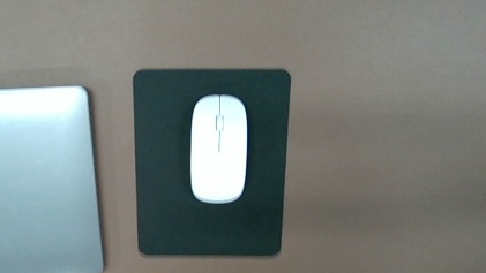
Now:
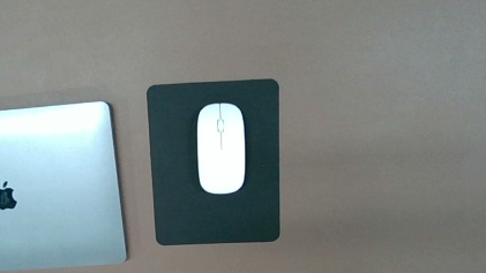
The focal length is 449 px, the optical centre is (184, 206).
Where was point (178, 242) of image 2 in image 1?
[164, 253]
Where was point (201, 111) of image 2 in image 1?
[197, 103]
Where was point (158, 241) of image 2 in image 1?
[141, 251]
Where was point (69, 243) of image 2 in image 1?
[37, 250]
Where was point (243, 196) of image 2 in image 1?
[241, 205]
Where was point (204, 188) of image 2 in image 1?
[197, 194]
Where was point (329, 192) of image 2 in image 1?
[341, 205]
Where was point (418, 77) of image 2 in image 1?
[455, 76]
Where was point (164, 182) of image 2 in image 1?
[150, 185]
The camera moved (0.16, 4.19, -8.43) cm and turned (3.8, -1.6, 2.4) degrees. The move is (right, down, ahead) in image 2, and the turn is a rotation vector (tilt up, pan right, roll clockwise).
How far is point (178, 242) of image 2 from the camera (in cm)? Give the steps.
Same point in image 1: (164, 253)
Lens distortion: small
Without the rotation = (164, 253) rotated by (-3.8, 1.6, -2.4) degrees = (179, 284)
Disparity in y = 284 - 242 = 42 px
Pixels from centre = 284 - 206 = 78 px
Depth = (focal length * move down - pixels from centre * move ahead) / disparity = (449 * 4.19 - 78 * (-8.43)) / 42 = (1881.31 - (-657.54)) / 42 = 2538.85 / 42 = 60.4 cm
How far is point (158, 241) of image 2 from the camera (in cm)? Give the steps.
Same point in image 1: (141, 251)
Lens distortion: small
Without the rotation = (141, 251) rotated by (-3.8, 1.6, -2.4) degrees = (156, 283)
Disparity in y = 283 - 241 = 42 px
Pixels from centre = 283 - 206 = 77 px
Depth = (focal length * move down - pixels from centre * move ahead) / disparity = (449 * 4.19 - 77 * (-8.43)) / 42 = (1881.31 - (-649.11)) / 42 = 2530.42 / 42 = 60.2 cm
